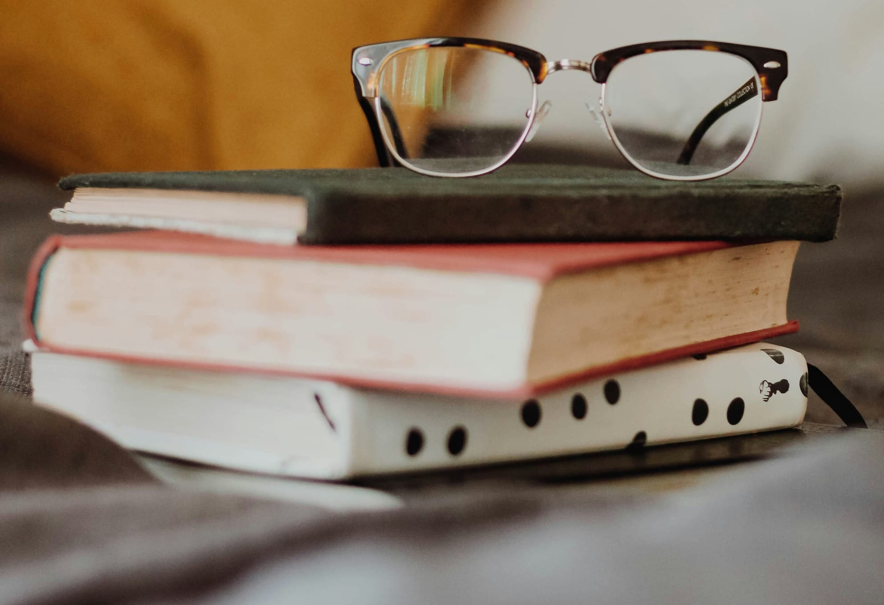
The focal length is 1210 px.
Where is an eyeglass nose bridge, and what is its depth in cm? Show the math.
Position in the image: (569, 65)
Edge pixels: (546, 64), (591, 66)
Size in pixels = sqrt((591 - 546)^2 + (66 - 64)^2) = 45 px
Actual size ≈ 1.5 cm
Distance from the camera = focal length * actual size / size in pixels = 1210 * 1.5 / 45 = 40.3 cm
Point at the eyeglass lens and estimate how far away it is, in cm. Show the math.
Position in the image: (683, 111)
Edge pixels: (605, 107), (759, 112)
Size in pixels = sqrt((759 - 605)^2 + (112 - 107)^2) = 154 px
Actual size ≈ 5.4 cm
Distance from the camera = focal length * actual size / size in pixels = 1210 * 5.4 / 154 = 42.4 cm
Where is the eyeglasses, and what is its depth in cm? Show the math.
Position in the image: (504, 112)
Edge pixels: (359, 98), (772, 98)
Size in pixels = 772 - 359 = 413 px
Actual size ≈ 14.2 cm
Distance from the camera = focal length * actual size / size in pixels = 1210 * 14.2 / 413 = 41.6 cm
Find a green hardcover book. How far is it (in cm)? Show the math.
Position in the image: (454, 207)
Edge pixels: (57, 212), (836, 212)
Size in pixels = 836 - 57 = 779 px
Actual size ≈ 19.8 cm
Distance from the camera = focal length * actual size / size in pixels = 1210 * 19.8 / 779 = 30.8 cm
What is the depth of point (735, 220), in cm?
32.5
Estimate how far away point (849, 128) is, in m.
0.48
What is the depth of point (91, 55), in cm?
48.0
